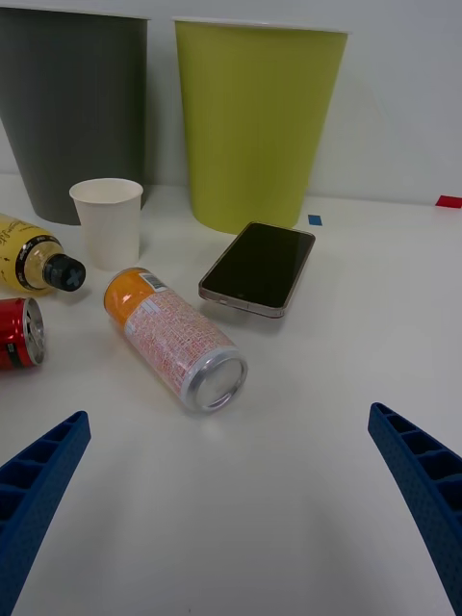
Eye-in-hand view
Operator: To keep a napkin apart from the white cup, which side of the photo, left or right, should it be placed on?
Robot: Right.
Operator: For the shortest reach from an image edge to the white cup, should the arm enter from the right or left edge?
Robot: Left.
